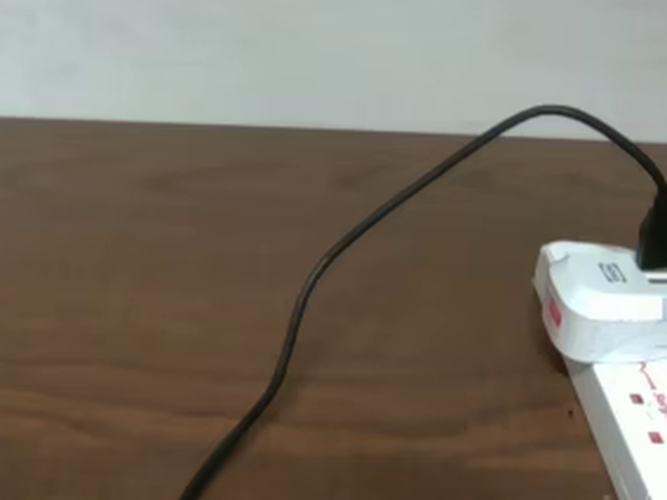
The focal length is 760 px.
[request] Depth to the strip seen at <651, 414>, please. Answer in m. Roughly is fine.
[reply] 0.31 m from the camera.
[request] What's the distance from my viewpoint to pixel <337, 245>? Answer in m. Roughly is fine.
[reply] I'd estimate 0.45 m.
[request] Tell me the distance between the strip seen at <651, 414> and pixel <337, 245>. Answer in m. Roughly is fine.
[reply] Looks like 0.20 m.
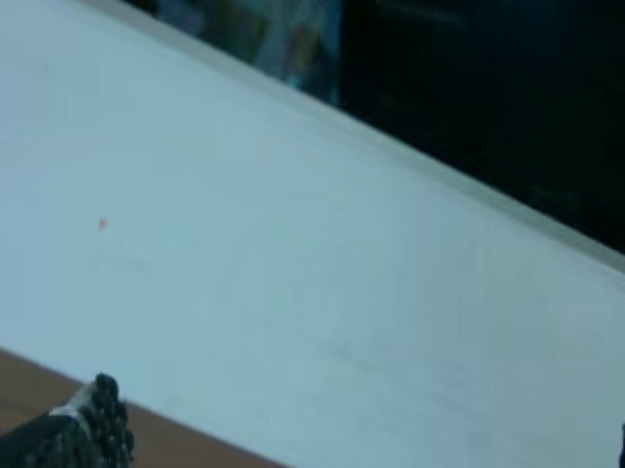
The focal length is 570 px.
[request] Depth to pixel <46, 125>, please. Answer in m. Roughly is fine.
[reply] 0.60 m from the camera.
[request] What's the distance from my viewpoint to the pale wall seen at <256, 263>? Answer in m. Roughly is fine.
[reply] I'd estimate 0.61 m.
[request] Tell me the distance between pixel <254, 224> and the pale wall seen at <256, 263>. Answer in m. Roughly is fine.
[reply] Looks like 0.04 m.
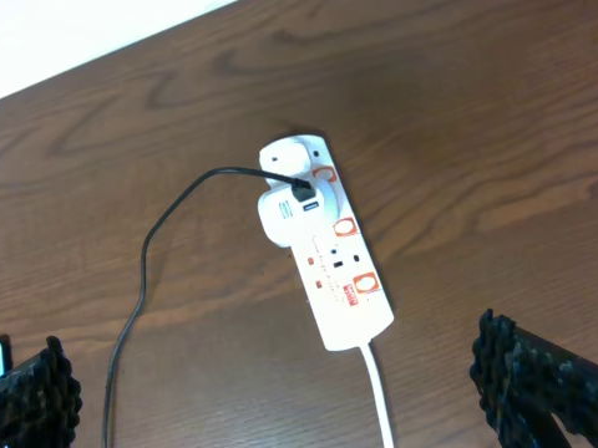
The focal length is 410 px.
[request] Depth to the socket seen at <329, 263>, please. Answer in m. Roughly is fine.
[reply] 0.37 m from the camera.
[request] What's the distance from my viewpoint to pixel <107, 60>? Answer in m. Roughly is fine.
[reply] I'd estimate 0.49 m.
[request] Tell me the distance between pixel <107, 60> and the socket seen at <329, 263>. Answer in m. Roughly is fine.
[reply] Looks like 0.38 m.
